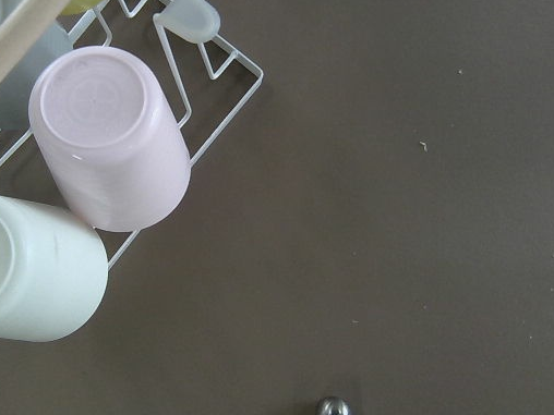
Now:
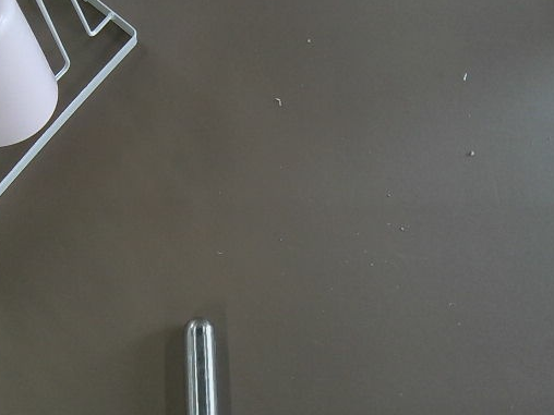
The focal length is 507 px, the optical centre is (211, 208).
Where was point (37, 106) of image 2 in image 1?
[172, 194]
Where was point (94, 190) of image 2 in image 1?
[217, 250]
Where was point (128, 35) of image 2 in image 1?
[253, 76]
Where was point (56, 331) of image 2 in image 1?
[179, 404]
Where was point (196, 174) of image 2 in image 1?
[329, 233]
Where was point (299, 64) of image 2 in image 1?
[448, 101]
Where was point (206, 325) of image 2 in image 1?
[342, 407]
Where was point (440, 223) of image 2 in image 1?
out of view
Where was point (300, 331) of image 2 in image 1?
[446, 413]
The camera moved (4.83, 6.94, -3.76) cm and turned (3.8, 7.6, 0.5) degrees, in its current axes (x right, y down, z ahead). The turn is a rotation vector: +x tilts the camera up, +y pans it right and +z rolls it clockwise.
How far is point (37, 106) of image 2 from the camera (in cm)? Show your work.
Match in image 1: (172, 194)
Lens distortion: small
Corrected for the turn = (172, 194) rotated by (-3.8, -7.6, -0.5) degrees = (103, 228)
Disparity in y = 228 - 106 = 122 px
Pixels from centre = 228 - 208 = 20 px
Depth = (focal length × move down - pixels from centre × move ahead) / disparity = (507 × 6.94 - 20 × (-3.76)) / 122 = (3518.58 - (-75.2)) / 122 = 3593.78 / 122 = 29.5 cm
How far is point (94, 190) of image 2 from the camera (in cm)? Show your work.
Match in image 1: (217, 250)
Lens distortion: small
Corrected for the turn = (217, 250) rotated by (-3.8, -7.6, -0.5) degrees = (150, 285)
Disparity in y = 285 - 190 = 95 px
Pixels from centre = 285 - 208 = 77 px
Depth = (focal length × move down - pixels from centre × move ahead) / disparity = (507 × 6.94 - 77 × (-3.76)) / 95 = (3518.58 - (-289.52)) / 95 = 3808.1 / 95 = 40.1 cm
